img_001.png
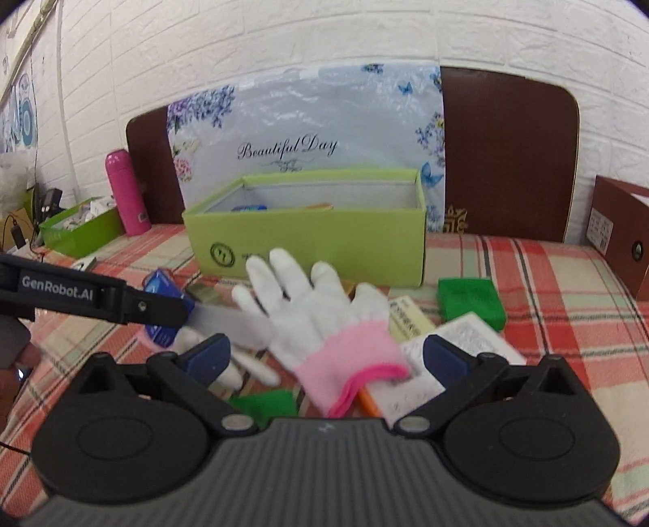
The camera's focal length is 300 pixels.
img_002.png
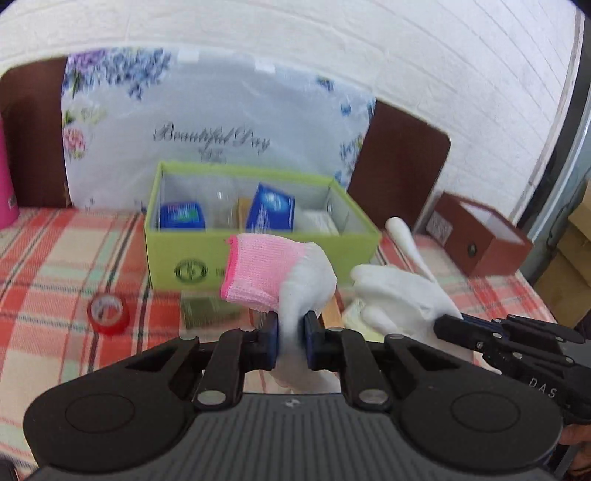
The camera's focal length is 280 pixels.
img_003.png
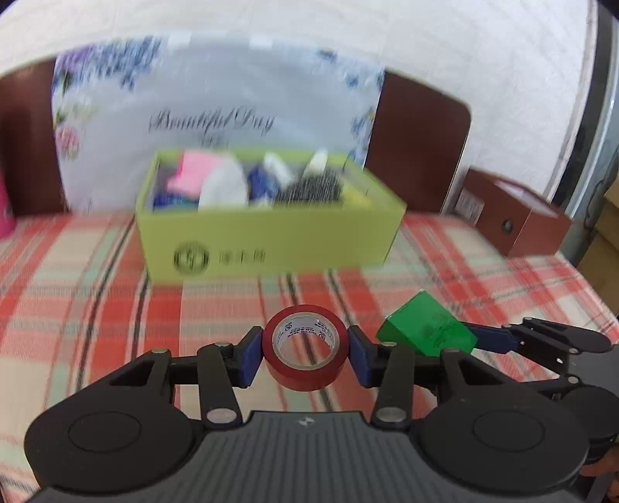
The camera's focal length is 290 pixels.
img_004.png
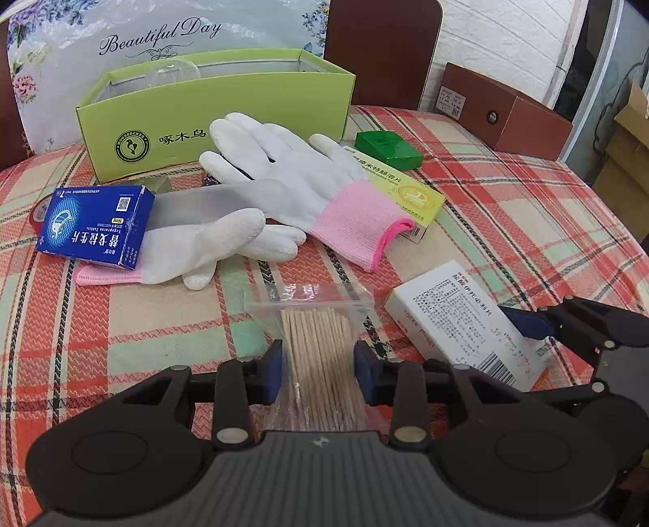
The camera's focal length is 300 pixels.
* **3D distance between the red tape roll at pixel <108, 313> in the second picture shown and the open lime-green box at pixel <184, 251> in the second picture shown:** 10.6 cm
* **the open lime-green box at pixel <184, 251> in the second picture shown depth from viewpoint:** 25.8 cm
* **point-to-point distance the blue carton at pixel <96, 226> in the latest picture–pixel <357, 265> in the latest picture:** 19.0 cm
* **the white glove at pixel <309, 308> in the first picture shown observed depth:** 24.1 cm
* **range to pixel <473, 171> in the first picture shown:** 37.0 cm
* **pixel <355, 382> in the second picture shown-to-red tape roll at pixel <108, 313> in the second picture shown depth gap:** 16.2 cm
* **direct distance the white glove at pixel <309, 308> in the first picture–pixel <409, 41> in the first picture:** 38.2 cm
